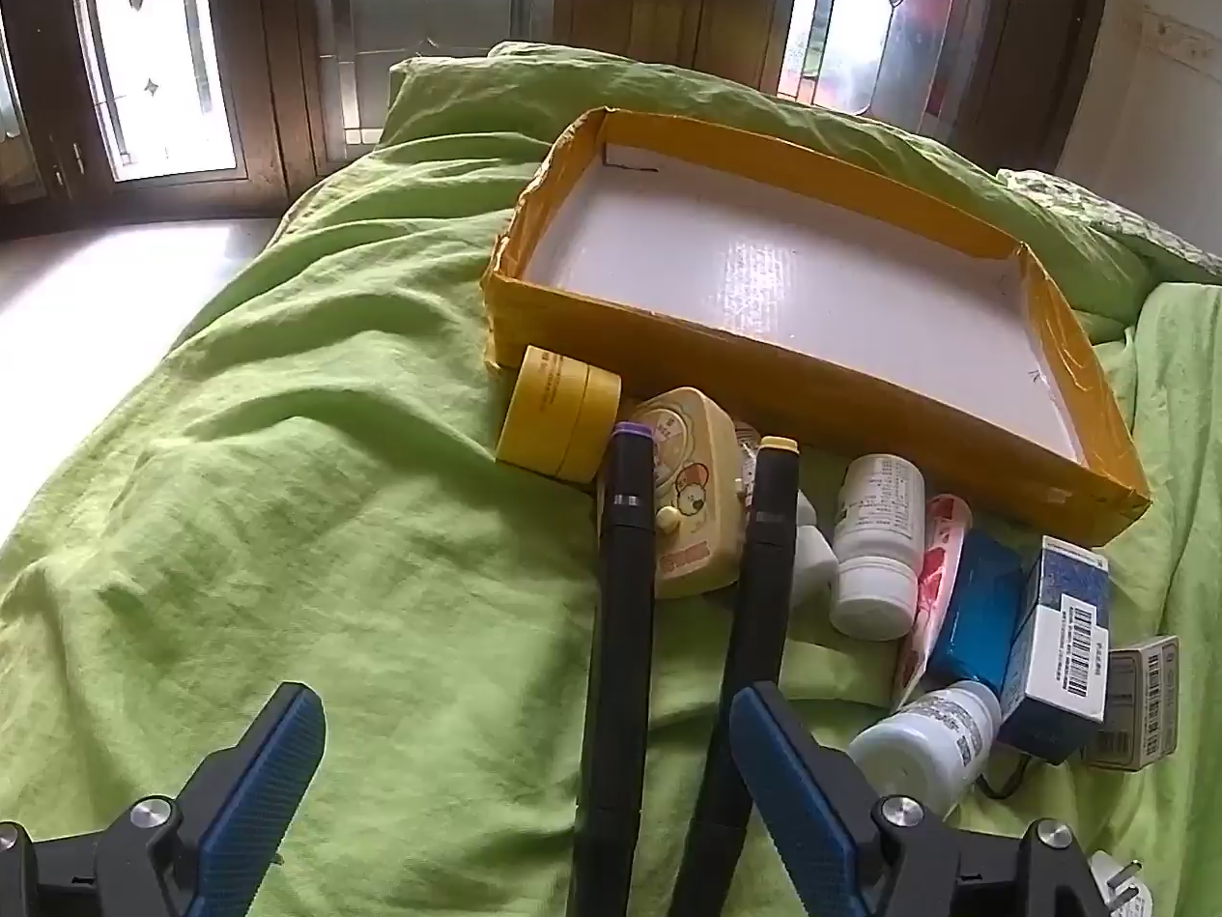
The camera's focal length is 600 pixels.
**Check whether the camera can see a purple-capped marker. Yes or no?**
Yes.

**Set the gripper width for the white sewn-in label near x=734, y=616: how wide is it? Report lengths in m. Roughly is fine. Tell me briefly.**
I don't see the white sewn-in label anywhere in the frame.

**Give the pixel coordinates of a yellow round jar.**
x=560, y=411

